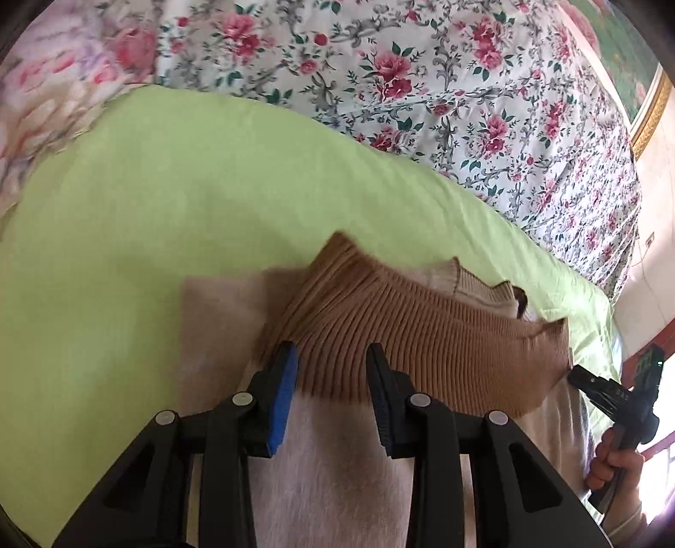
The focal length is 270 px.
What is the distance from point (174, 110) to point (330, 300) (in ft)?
0.733

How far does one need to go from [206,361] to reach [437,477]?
0.105 meters

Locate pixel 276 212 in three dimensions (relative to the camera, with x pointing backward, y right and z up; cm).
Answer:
(-18.0, -4.3, 4.4)

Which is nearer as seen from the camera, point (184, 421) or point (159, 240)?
point (184, 421)

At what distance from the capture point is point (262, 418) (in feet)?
0.227

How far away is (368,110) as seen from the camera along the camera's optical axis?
0.760ft

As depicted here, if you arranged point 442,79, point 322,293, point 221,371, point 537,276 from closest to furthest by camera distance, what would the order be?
point 221,371 → point 322,293 → point 442,79 → point 537,276

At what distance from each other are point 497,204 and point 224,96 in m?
0.364

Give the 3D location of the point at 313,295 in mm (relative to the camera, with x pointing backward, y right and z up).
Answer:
(-135, -13, -11)

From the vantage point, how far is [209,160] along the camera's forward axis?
0.565 feet

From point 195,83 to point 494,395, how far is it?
41.8cm

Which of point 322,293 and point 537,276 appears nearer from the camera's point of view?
point 322,293

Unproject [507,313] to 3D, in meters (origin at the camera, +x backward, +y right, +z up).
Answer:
(-0.236, 0.179, -0.041)

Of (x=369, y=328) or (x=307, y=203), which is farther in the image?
(x=307, y=203)

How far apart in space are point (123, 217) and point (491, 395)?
315 millimetres

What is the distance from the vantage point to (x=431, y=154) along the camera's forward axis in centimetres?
27.1

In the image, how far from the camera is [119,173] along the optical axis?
0.135 meters

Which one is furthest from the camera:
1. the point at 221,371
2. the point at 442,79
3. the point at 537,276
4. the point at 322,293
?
the point at 537,276

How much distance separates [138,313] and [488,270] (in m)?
0.323

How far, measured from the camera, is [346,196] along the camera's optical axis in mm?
213

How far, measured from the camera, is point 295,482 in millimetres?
94

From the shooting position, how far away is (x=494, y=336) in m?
0.209

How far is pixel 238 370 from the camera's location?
0.358 ft
